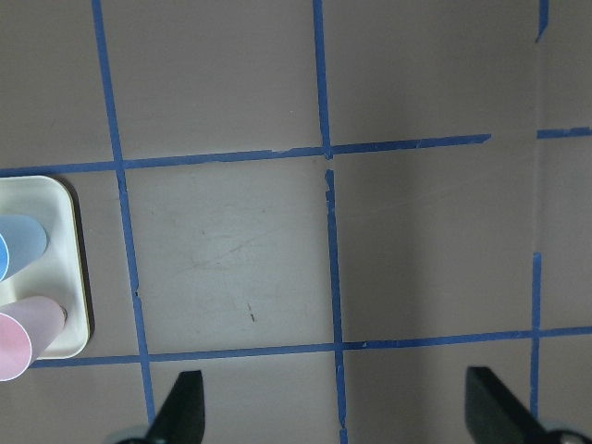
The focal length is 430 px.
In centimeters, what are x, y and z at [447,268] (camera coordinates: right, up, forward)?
(17.7, -5.4, 51.1)

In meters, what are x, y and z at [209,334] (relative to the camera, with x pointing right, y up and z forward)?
(-0.109, -0.136, 0.527)

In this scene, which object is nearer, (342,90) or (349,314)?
(342,90)

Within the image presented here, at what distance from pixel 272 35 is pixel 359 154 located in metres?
0.16

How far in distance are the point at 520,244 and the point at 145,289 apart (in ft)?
1.48

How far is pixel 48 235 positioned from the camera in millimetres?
503

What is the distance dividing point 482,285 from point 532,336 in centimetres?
9.2

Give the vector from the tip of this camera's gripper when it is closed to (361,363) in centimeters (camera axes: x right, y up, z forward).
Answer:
(6.5, -11.6, 37.1)

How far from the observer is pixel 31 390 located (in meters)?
0.54

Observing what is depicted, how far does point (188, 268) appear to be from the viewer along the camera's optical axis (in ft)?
1.69

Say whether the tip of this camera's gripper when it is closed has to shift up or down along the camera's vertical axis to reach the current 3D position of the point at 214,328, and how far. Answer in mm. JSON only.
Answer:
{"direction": "down", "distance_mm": 71}

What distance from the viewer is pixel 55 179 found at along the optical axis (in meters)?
0.50

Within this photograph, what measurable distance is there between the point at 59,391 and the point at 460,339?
1.655ft

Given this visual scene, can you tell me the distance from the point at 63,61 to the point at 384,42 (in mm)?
356

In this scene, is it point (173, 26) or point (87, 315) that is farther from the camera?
point (87, 315)

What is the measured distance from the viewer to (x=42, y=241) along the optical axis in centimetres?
49.4

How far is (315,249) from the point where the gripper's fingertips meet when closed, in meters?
0.35

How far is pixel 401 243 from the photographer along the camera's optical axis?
507 millimetres

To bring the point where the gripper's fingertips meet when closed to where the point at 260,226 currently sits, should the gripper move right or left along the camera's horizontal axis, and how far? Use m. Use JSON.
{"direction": "left", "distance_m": 0.057}

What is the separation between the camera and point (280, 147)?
489 mm

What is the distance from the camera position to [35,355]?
448 mm

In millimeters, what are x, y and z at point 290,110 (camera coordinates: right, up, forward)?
(-9, 127, 482)

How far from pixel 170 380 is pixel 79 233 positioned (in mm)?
212

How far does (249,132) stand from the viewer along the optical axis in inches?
19.17

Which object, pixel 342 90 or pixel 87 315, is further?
pixel 87 315
